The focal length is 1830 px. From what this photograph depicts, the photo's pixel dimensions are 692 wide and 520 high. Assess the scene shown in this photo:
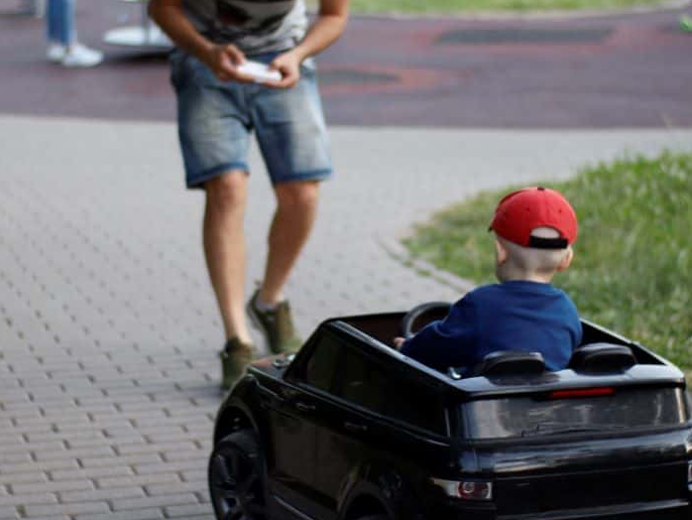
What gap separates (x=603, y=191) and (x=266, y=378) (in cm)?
501

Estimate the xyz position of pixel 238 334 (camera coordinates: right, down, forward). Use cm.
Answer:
(-40, 28, 673)

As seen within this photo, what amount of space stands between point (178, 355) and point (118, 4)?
1553 cm

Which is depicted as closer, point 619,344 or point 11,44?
point 619,344

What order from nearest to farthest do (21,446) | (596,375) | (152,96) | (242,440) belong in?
(596,375), (242,440), (21,446), (152,96)

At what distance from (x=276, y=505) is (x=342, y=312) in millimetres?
3084

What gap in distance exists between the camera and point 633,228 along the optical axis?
886 cm

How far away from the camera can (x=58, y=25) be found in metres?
16.8

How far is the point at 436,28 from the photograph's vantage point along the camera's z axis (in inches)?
786

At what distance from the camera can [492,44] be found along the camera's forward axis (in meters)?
18.6

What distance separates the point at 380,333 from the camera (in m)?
5.12

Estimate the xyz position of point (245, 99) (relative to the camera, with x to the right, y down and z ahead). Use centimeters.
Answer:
(-37, -60, 678)

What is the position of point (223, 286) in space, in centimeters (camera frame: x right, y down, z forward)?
(-45, 10, 679)

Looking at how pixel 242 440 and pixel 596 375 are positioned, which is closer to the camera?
pixel 596 375

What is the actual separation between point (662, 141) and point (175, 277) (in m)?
5.01

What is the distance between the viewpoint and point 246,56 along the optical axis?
669 centimetres

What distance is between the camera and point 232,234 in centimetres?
678

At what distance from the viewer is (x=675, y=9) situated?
70.4 ft

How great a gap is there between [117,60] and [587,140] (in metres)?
5.99

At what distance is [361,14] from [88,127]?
8.57 m

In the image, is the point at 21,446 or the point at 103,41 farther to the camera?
the point at 103,41

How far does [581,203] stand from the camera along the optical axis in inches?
375

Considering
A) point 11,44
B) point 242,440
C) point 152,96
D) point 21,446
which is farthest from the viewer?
point 11,44
